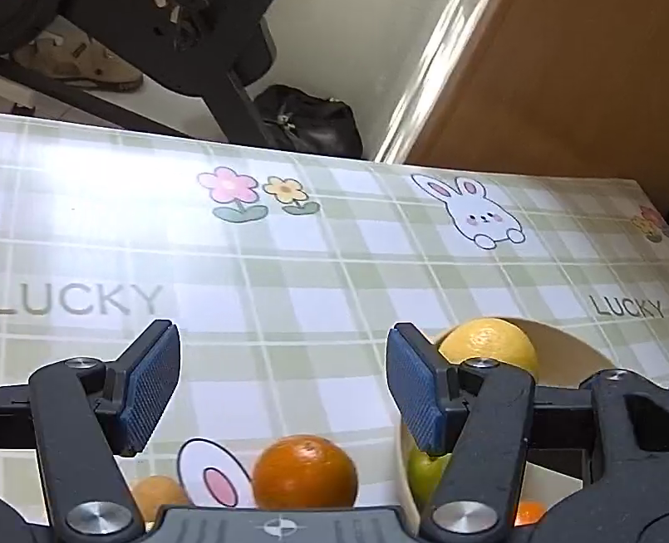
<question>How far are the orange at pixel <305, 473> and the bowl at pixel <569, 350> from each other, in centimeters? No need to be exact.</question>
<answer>Roughly 21 centimeters in a straight line.</answer>
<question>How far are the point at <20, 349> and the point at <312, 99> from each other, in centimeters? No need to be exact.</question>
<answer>Roughly 111 centimeters in a straight line.</answer>
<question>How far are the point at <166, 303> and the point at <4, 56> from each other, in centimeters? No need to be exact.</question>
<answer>Roughly 100 centimeters in a straight line.</answer>
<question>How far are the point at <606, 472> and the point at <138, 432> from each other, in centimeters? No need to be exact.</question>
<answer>Roughly 8 centimeters in a straight line.</answer>
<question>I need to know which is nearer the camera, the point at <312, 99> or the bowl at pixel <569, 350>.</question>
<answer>Going with the bowl at pixel <569, 350>.</answer>
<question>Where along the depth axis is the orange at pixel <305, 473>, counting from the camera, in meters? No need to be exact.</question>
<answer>Around 0.23 meters.</answer>
